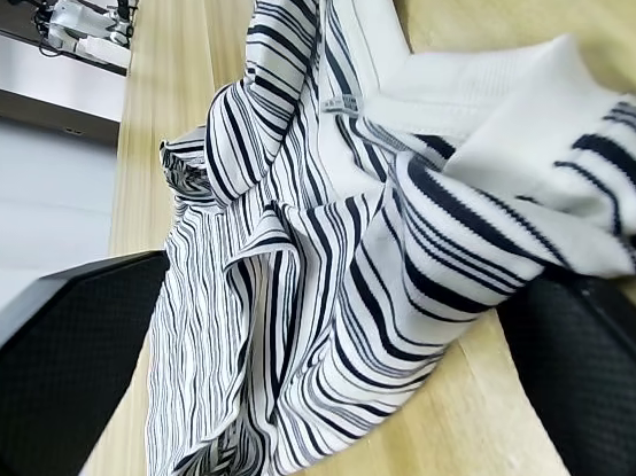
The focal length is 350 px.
Now find how far the point at (85, 369) is from the point at (291, 65). I need it in inches.
Approximately 6 in.
Of the point at (605, 391) and the point at (382, 212), is the latter farther from the camera?
Yep.
Could you tell me how far apart the point at (381, 60) and the point at (308, 309) really are? I need it in inches.
Approximately 4 in.
which is nearer, the point at (291, 65) or the point at (462, 299)
The point at (462, 299).
What is the depth value of the point at (308, 309)? I need it in inches.
Approximately 6 in.
In the actual world, the point at (462, 299) is how far from the point at (605, 391)? I need it in inches.
Approximately 1 in.
Tell which is farther away: the point at (85, 369) or the point at (381, 60).
The point at (381, 60).
